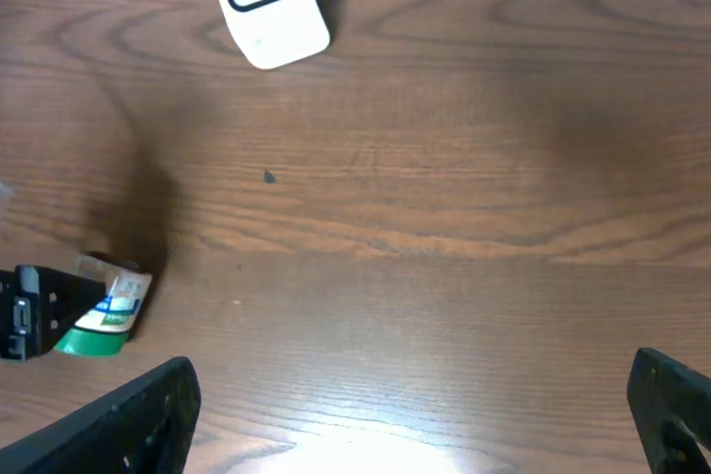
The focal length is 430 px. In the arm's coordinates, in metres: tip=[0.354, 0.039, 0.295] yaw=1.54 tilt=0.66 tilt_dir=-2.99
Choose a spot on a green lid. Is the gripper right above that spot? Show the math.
Green lid: at (83, 342)
Going straight down, the gripper lands at: (452, 344)
Gap right in the picture ≈ -0.324 m
Gap up in the picture ≈ -0.002 m
Picture right, in the arm's axes = (cos(yaw), sin(yaw)) = (cos(1.54), sin(1.54)) = (0.031, 1.000)
Picture up, in the arm's axes = (-sin(yaw), cos(yaw)) = (-1.000, 0.031)
Move = gap right * picture right + gap up * picture up = -0.324 * (0.031, 1.000) + (-0.002) * (-1.000, 0.031) = (-0.008, -0.324) m
Goal = tip + move = (0.354, 0.039) + (-0.008, -0.324) = (0.346, -0.285) m
Length of the move = sqrt((-0.008)^2 + (-0.324)^2) = 0.324 m
Lined up (within 0.02 m)? 0.324 >= 0.02, so no
